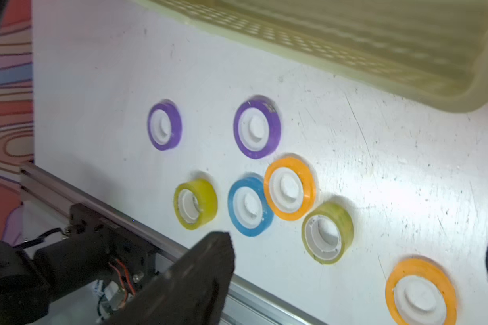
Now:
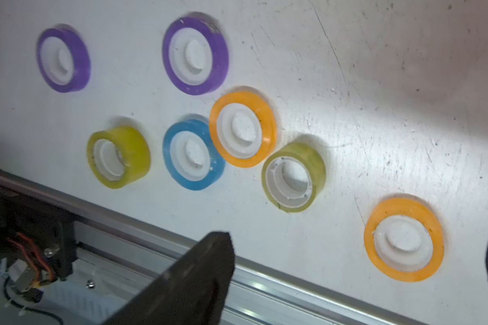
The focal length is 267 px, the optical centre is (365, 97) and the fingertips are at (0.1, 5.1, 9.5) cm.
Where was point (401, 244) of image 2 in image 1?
[419, 303]
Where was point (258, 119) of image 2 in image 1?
[301, 181]
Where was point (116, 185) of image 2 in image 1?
[191, 227]
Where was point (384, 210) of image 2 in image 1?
[402, 269]
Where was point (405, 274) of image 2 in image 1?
out of view
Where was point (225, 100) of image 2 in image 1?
[276, 164]
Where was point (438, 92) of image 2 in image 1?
[446, 168]
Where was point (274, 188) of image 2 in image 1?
[311, 241]
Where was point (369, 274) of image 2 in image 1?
out of view
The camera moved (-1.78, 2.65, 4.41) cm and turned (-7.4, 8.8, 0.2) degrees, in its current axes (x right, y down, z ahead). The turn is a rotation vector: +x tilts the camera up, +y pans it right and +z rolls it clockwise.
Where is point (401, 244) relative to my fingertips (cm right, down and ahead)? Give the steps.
In image 1: (419, 303)
Lens distortion: small
Without the rotation = (419, 303) rotated by (7.4, -8.8, -0.2) degrees = (375, 250)
Parallax in x = 375 - 401 = -26 px
Pixels from centre = 375 - 365 = 10 px
Depth = (focal length · move right - pixels from centre · move ahead) / parallax = (267 · (-1.78) - 10 · 4.41) / (-26) = (-475.26 - 44.1) / (-26) = -519.36 / (-26) = 20.0 cm
Right of the camera ≈ 2.7 cm
Down from the camera ≈ 10.3 cm
From the fingertips = (right, down, depth) - fingertips = (2.7, 10.3, 20.0) - (0.1, 5.1, 9.5) = (2.6, 5.2, 10.5) cm
Would closing now pinch that exact spot? no
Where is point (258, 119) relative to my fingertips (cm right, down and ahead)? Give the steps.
In image 1: (301, 181)
Lens distortion: small, but non-square pixels can throw off triangulation
Depth ≈ 19.9 cm
Right of the camera = (x - centre x) · depth / focal length = (258 - 365) · 19.9 / 267 = -8.0 cm
Down from the camera = (y - centre y) · depth / focal length = (119 - 97) · 19.9 / 267 = 1.6 cm
From the fingertips = (right, down, depth) - fingertips = (-8.0, 1.6, 19.9) - (0.1, 5.1, 9.5) = (-8.1, -3.5, 10.4) cm
Would closing now pinch that exact spot? no
